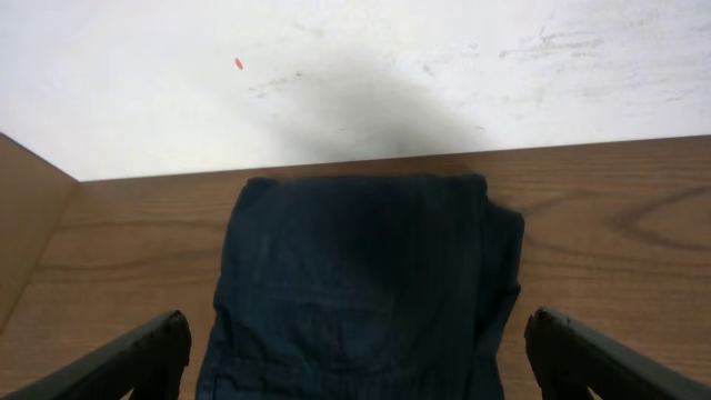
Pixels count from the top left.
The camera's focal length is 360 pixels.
Quick one: depth of pixel (417, 166)? ~450 millimeters
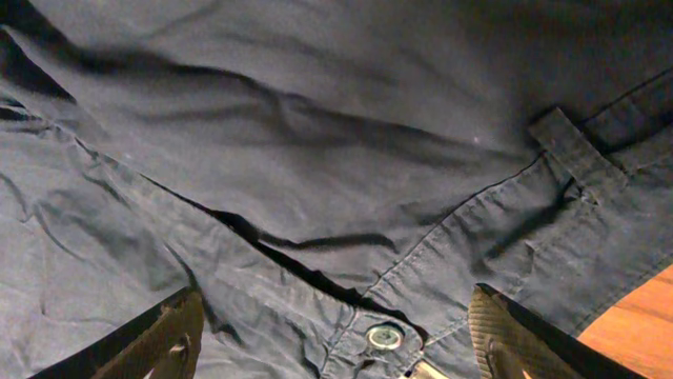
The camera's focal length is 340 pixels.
Quick one: depth of pixel (425, 76)? ~130 millimeters
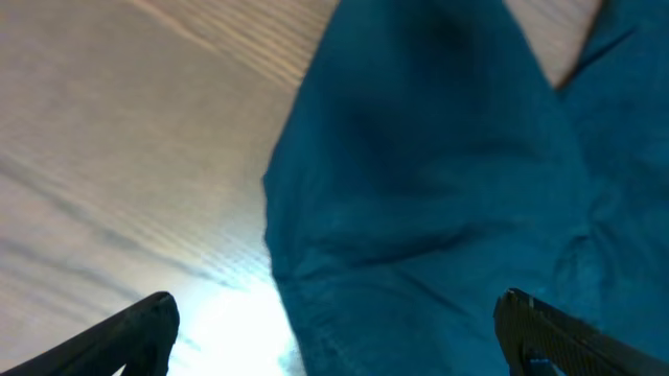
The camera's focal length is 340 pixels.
Quick one: depth of pixel (135, 320)? ~76 millimeters
